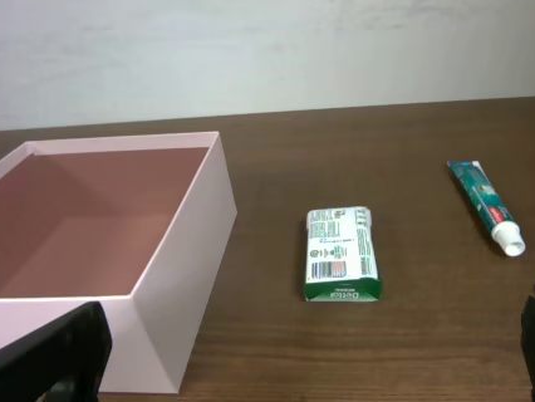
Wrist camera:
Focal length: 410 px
Input: Which way should a virtual pan shift the view, right or left, so that the teal toothpaste tube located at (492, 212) drifts toward the edge? Format: JSON
Output: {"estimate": "left"}
Input: If a tool must reach the green soap packet located at (342, 277) from the side not facing the teal toothpaste tube, is that left or right, from the camera's view? Format: JSON
Output: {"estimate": "left"}
